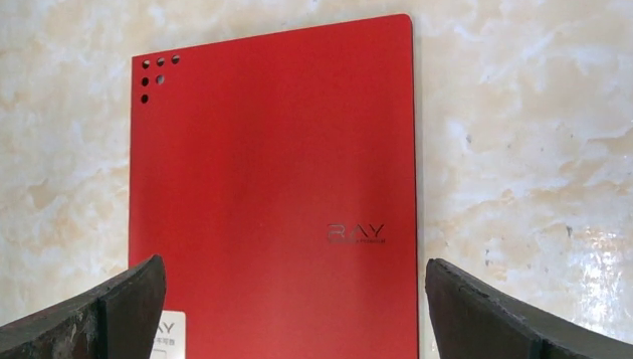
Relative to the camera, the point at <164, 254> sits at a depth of 35 centimetres.
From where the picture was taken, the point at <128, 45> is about 41 centimetres away.
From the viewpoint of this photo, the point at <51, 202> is 42 centimetres away.
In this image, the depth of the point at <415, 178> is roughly 30 centimetres.
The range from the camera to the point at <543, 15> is 29 centimetres.
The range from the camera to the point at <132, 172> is 37 centimetres.
